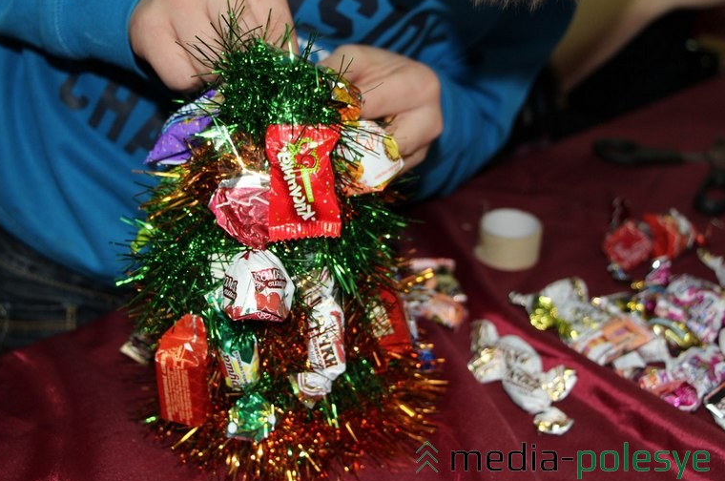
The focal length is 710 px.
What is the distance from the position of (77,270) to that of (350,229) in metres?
0.41

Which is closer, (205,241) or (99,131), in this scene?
(205,241)

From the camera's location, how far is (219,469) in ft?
2.04

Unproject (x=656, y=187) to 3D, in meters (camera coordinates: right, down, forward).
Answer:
(0.45, -0.08, 1.08)

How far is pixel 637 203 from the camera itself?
1.04 m

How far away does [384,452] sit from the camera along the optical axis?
63 cm

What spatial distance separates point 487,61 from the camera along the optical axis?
917mm

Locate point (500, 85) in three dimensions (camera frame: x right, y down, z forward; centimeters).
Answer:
(18, -20, 93)

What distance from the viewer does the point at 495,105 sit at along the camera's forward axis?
3.12 feet

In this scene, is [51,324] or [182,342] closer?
[182,342]

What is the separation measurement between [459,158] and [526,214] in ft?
0.39

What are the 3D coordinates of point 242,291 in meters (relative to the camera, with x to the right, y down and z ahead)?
(-0.09, 0.04, 0.52)

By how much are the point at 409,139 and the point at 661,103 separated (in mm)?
863

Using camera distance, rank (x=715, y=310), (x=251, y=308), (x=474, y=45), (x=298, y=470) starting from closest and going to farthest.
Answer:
1. (x=251, y=308)
2. (x=298, y=470)
3. (x=715, y=310)
4. (x=474, y=45)

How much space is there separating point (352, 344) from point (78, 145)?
399 millimetres

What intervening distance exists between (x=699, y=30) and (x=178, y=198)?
1641 millimetres

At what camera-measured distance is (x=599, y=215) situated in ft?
3.29

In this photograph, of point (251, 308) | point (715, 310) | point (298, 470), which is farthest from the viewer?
point (715, 310)

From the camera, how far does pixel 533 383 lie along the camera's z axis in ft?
2.29

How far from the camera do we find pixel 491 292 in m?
0.84

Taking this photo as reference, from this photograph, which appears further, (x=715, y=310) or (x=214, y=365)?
(x=715, y=310)

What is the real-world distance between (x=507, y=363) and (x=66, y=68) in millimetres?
589

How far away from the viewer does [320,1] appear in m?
0.78
